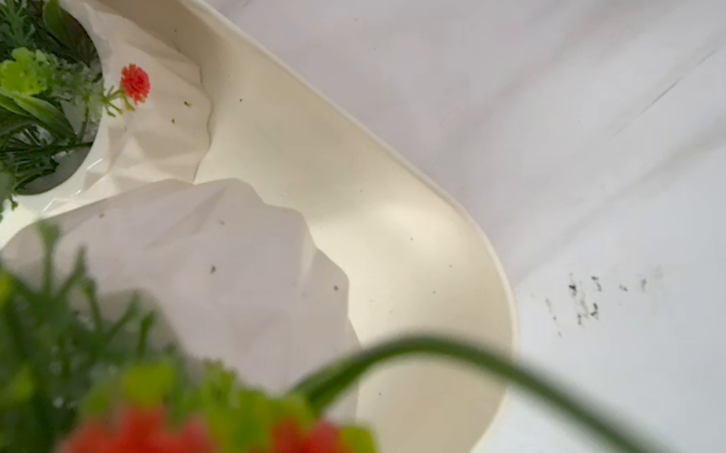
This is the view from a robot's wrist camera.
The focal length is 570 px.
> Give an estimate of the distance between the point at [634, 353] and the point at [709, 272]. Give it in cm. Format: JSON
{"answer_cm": 4.0}
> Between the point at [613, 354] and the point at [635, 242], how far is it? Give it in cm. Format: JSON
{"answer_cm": 4.3}
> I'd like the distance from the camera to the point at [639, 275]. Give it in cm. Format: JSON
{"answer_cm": 25.0}
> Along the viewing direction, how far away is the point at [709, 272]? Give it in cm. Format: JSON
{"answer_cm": 24.6}
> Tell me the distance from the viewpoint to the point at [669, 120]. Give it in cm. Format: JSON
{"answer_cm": 24.6}
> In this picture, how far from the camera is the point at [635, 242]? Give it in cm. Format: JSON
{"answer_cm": 24.9}
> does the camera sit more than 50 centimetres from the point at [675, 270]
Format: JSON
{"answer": false}
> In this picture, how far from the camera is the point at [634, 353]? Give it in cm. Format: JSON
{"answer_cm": 25.1}
